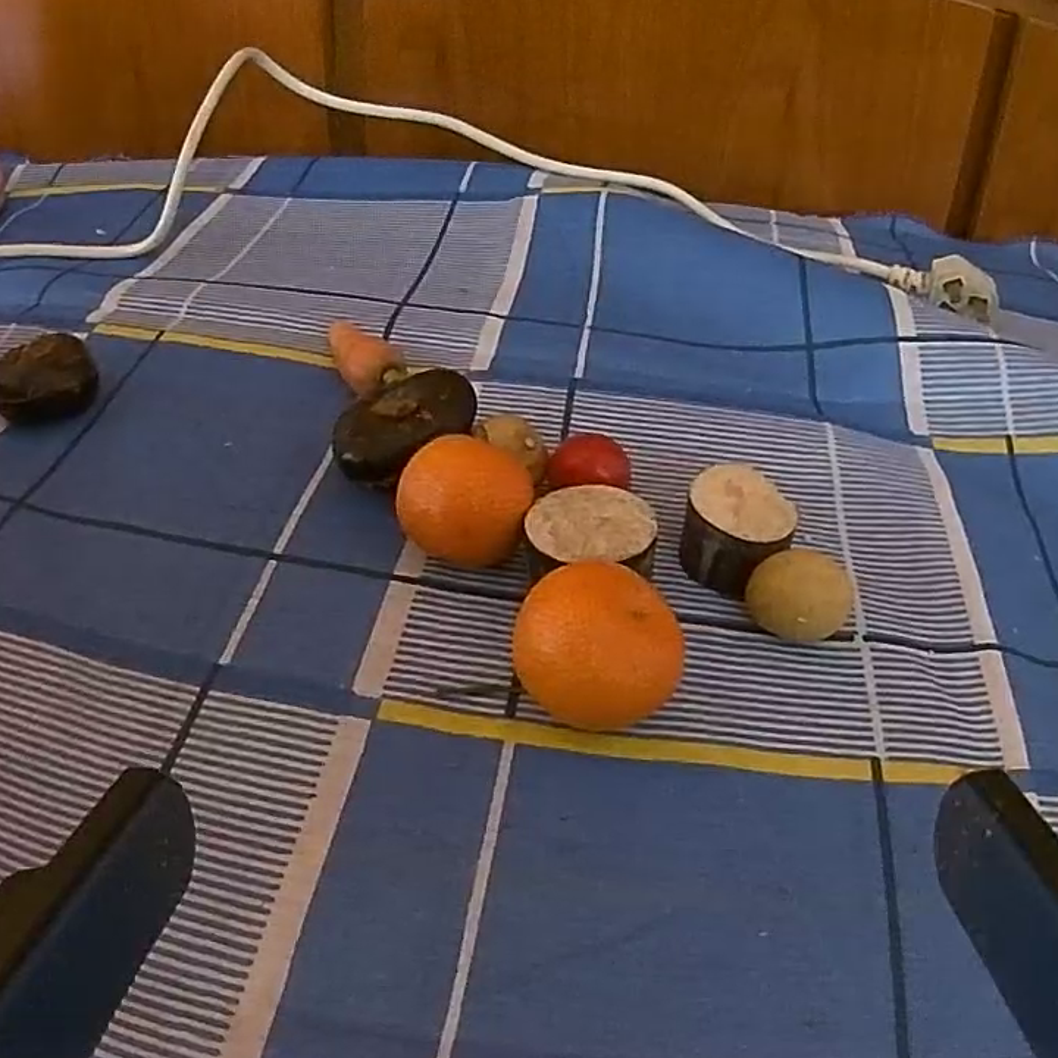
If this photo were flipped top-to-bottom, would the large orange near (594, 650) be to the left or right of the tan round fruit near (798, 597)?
left
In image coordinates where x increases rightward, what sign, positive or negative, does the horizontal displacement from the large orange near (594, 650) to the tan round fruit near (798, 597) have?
positive
